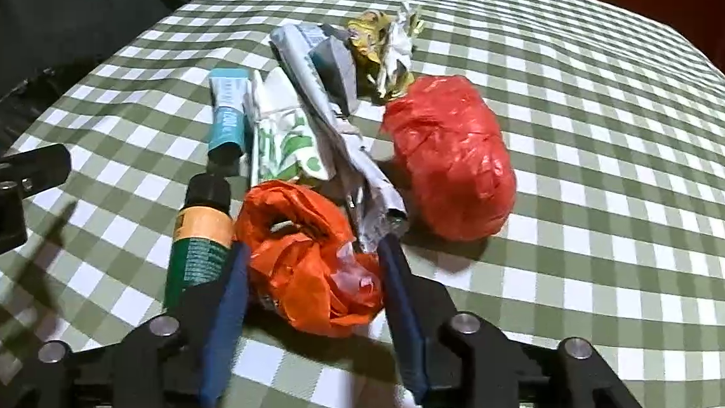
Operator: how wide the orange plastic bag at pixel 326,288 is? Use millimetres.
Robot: Around 36 millimetres
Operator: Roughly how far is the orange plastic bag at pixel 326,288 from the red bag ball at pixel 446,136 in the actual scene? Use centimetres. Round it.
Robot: Around 7 centimetres
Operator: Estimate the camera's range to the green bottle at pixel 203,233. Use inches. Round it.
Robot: Around 5 inches
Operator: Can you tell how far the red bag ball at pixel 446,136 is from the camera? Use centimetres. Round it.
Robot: Around 14 centimetres
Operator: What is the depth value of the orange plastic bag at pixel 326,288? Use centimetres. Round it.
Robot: Around 11 centimetres
